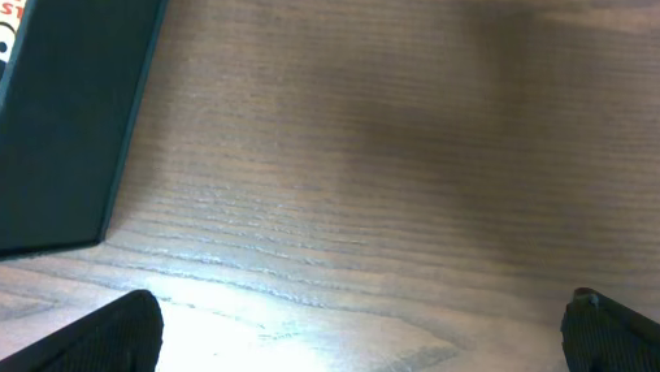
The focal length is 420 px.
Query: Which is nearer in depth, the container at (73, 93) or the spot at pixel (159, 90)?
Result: container at (73, 93)
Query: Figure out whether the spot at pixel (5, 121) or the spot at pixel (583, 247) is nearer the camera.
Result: spot at pixel (5, 121)
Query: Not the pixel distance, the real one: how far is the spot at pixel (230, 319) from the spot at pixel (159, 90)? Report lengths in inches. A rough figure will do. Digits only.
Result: 5
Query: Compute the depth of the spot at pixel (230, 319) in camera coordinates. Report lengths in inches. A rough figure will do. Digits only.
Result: 8
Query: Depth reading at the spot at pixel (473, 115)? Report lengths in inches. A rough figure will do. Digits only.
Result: 9
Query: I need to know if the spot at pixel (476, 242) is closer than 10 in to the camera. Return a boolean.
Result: True
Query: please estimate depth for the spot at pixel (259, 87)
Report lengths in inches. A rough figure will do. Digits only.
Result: 9
